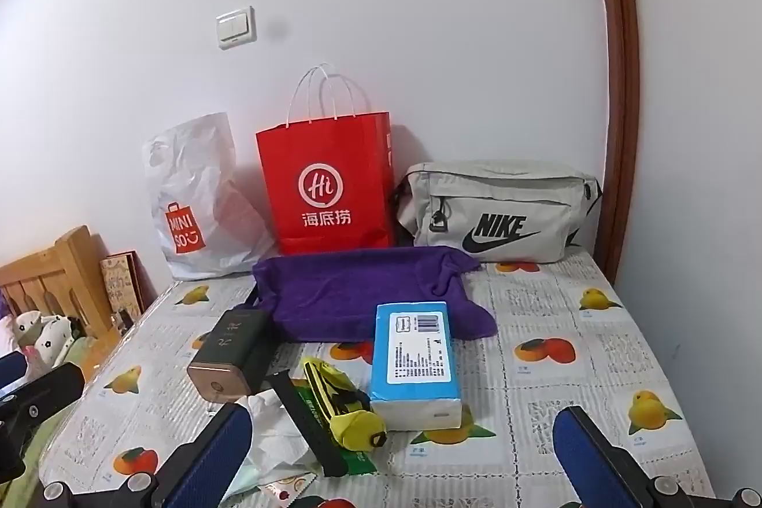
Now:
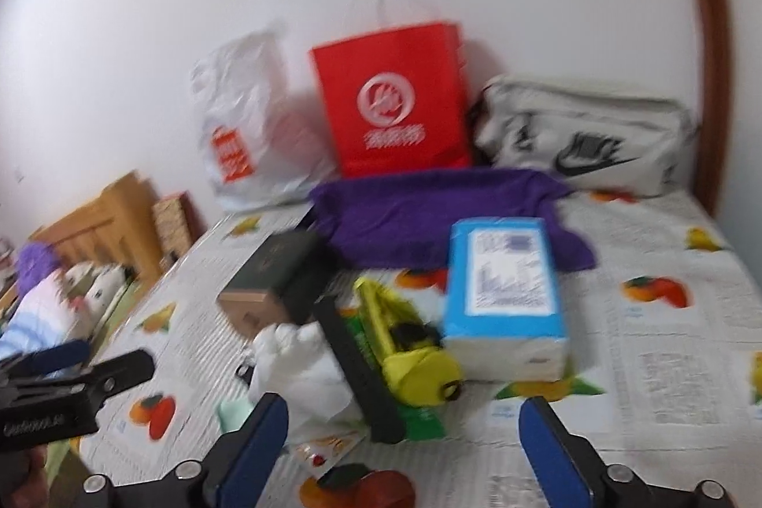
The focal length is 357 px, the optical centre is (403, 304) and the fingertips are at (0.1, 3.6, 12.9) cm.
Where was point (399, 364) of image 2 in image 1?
[340, 422]
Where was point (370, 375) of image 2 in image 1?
[319, 431]
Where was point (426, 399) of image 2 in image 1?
[361, 446]
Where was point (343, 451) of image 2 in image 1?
[301, 487]
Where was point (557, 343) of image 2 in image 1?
[454, 402]
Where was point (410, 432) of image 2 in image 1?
[350, 470]
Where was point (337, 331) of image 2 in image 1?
[292, 398]
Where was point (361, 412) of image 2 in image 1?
[314, 458]
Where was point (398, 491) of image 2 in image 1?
out of view
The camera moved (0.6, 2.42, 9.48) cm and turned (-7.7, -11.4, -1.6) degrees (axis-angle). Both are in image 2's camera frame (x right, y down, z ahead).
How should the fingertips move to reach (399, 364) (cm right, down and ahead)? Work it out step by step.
Same point in image 1: (340, 422)
Lens distortion: too large to triangulate
Estimated depth ≈ 21.7 cm
Right of the camera = (x − centre x) × depth / focal length = (399 − 403) × 21.7 / 357 = -0.2 cm
Down from the camera = (y − centre y) × depth / focal length = (364 − 304) × 21.7 / 357 = 3.6 cm
Offset = (right, down, depth) − fingertips = (-0.2, 3.6, 21.7) − (0.1, 3.6, 12.9) = (-0.3, 0.0, 8.8) cm
Is that point where the fingertips would close? no
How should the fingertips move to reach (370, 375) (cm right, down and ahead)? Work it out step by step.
Same point in image 1: (319, 431)
Lens distortion: too large to triangulate
Estimated depth ≈ 22.3 cm
Right of the camera = (x − centre x) × depth / focal length = (370 − 403) × 22.3 / 357 = -2.1 cm
Down from the camera = (y − centre y) × depth / focal length = (375 − 304) × 22.3 / 357 = 4.4 cm
Offset = (right, down, depth) − fingertips = (-2.1, 4.4, 22.3) − (0.1, 3.6, 12.9) = (-2.2, 0.8, 9.4) cm
Is that point where the fingertips would close? no
